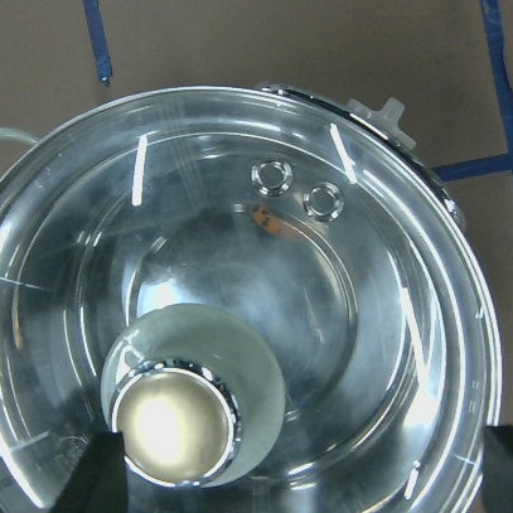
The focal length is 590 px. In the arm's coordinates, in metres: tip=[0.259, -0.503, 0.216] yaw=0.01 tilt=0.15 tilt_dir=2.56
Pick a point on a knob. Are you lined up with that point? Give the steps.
Knob: at (174, 422)
Where the gripper would land: (315, 320)
Error right in the image ≈ -0.041 m
Error up in the image ≈ -0.006 m
Image right, in the arm's axes = (cos(yaw), sin(yaw)) = (cos(0.01), sin(0.01)) = (1.000, 0.010)
Image up, in the arm's axes = (-sin(yaw), cos(yaw)) = (-0.010, 1.000)
Move = error right · image right + error up · image up = -0.041 · (1.000, 0.010) + (-0.006) · (-0.010, 1.000) = (-0.041, -0.006) m
Target = tip + move = (0.259, -0.503) + (-0.041, -0.006) = (0.218, -0.509) m
Length of the move = √((-0.041)² + (-0.006)²) = 0.041 m
Lined up (within 0.02 m)? 0.041 ≥ 0.02, so no
